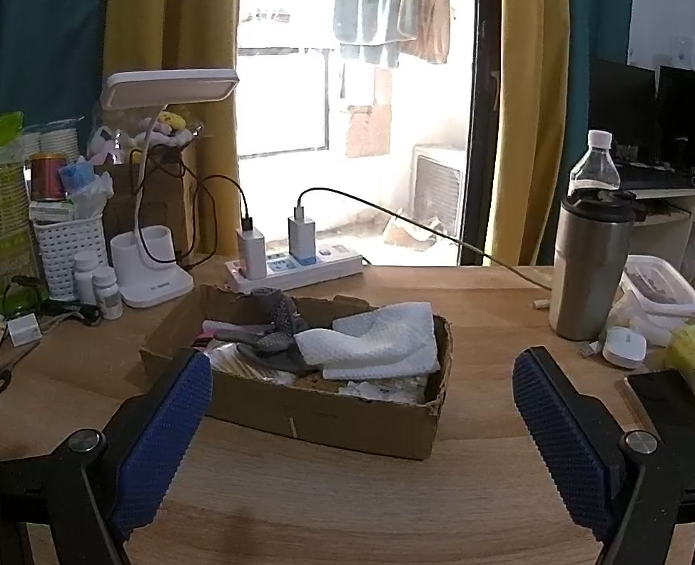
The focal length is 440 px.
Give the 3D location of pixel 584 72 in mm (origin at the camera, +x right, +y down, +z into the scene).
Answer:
(649, -558, 974)

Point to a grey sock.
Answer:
(279, 320)

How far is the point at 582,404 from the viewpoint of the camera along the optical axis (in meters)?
0.083

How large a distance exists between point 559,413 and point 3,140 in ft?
2.029

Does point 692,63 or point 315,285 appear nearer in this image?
point 315,285

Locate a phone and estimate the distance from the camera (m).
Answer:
[671, 397], 0.341 m

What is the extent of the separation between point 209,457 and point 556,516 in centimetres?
27.5

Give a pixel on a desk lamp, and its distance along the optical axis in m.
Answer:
(153, 282), 0.568 m

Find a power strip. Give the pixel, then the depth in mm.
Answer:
(296, 266), 603 mm

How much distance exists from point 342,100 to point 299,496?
1906mm

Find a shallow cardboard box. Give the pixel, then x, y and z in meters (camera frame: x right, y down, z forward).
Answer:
[325, 422], at (-0.017, 0.109, 0.328)

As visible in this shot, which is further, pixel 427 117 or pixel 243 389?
pixel 427 117

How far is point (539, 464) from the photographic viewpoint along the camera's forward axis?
0.316 meters

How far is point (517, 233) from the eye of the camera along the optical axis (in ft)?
3.670

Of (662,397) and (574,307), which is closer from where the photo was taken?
(662,397)

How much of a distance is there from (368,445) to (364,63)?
69.35 inches

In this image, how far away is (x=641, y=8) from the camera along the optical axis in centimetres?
142.6

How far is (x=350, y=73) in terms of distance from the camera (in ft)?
6.051

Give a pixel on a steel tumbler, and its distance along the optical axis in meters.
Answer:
(590, 262), 0.416 meters

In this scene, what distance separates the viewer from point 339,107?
6.374ft

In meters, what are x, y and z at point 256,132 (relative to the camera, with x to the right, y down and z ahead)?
(-0.462, -0.743, 2.081)

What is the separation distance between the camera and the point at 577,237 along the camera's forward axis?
16.39 inches

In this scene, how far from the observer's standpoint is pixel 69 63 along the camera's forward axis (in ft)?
1.957
